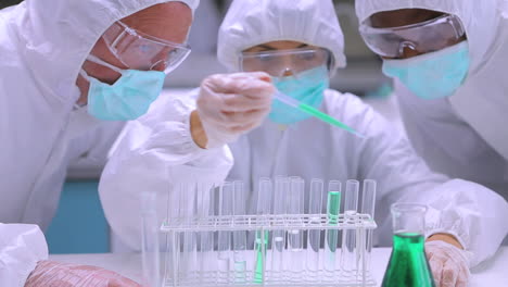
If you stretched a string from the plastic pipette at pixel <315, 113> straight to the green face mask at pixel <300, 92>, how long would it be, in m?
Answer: Approx. 0.40 meters
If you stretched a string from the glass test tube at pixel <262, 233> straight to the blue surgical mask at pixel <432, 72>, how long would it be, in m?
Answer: Approx. 0.52 meters
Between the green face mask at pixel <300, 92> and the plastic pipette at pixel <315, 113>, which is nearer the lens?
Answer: The plastic pipette
